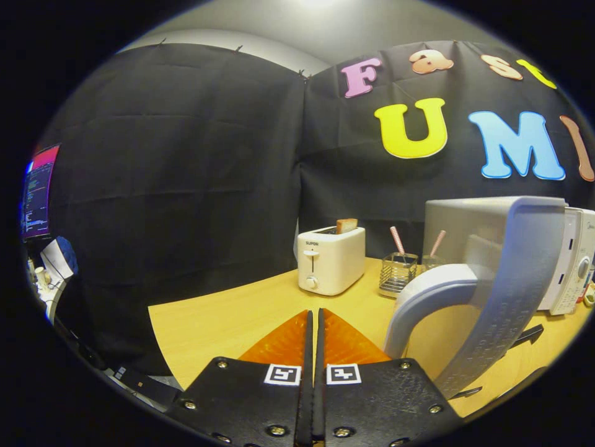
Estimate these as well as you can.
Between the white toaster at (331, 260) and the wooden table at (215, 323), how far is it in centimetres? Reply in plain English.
As the crow flies, the wooden table at (215, 323) to the white toaster at (331, 260) is 28.0 cm.
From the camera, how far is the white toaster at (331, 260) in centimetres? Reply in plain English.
The camera sees the white toaster at (331, 260) at a depth of 40.7 cm.
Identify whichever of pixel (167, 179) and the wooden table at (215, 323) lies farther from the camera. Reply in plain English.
Between pixel (167, 179) and the wooden table at (215, 323), the one lying at greater depth is pixel (167, 179).
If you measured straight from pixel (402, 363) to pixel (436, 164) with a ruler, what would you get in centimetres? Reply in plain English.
Straight-line distance, pixel (402, 363) to pixel (436, 164): 73.3 cm.
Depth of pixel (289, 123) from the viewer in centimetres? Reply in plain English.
Pixel (289, 123) has a depth from the camera of 96.3 cm.
